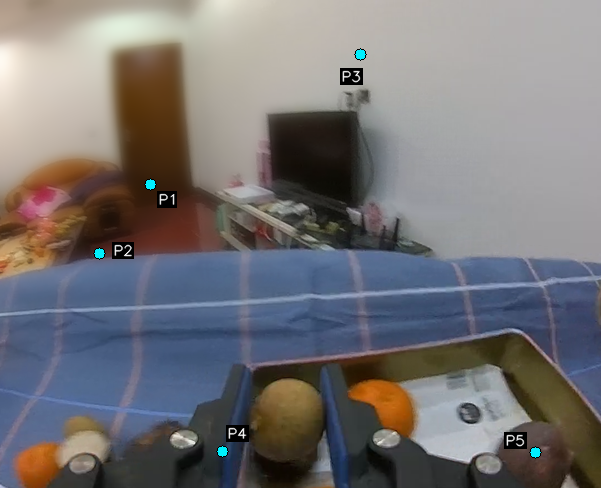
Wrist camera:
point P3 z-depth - 57.6in
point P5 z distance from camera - 4.4in
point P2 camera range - 102.9in
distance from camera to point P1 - 157.3in
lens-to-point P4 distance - 2.8in
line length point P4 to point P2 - 121.2in
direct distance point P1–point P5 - 175.9in
